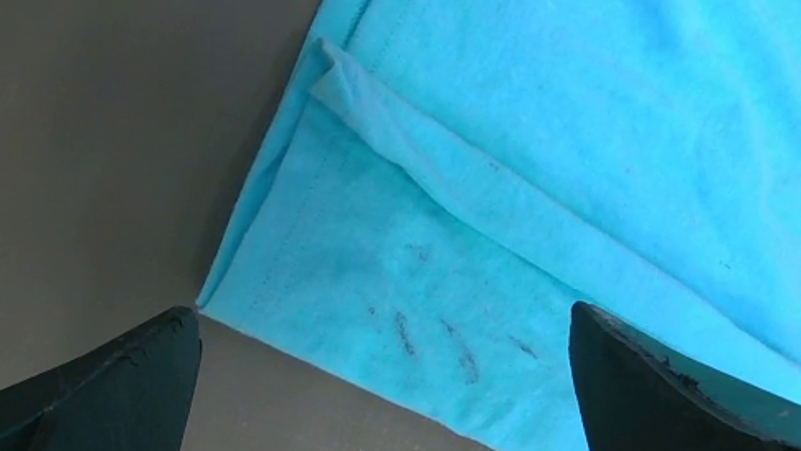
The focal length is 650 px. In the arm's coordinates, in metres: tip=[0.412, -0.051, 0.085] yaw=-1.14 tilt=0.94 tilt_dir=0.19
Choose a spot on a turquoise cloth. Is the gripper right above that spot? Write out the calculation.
Turquoise cloth: pixel (597, 68)
Going straight down, the gripper lands at: (322, 303)
Offset right in the image ≈ 0.100 m
Offset up in the image ≈ 0.084 m
Image right, in the arm's axes = (cos(yaw), sin(yaw)) = (cos(-1.14), sin(-1.14)) = (0.418, -0.909)
Image up, in the arm's axes = (-sin(yaw), cos(yaw)) = (0.909, 0.418)
Move = offset right * image right + offset up * image up = 0.100 * (0.418, -0.909) + 0.084 * (0.909, 0.418) = (0.118, -0.056) m
Target = tip + move = (0.412, -0.051) + (0.118, -0.056) = (0.530, -0.107) m
Distance to move = sqrt(0.118^2 + (-0.056)^2) = 0.131 m
Lined up (within 0.02 m)? 0.131 >= 0.02, so no
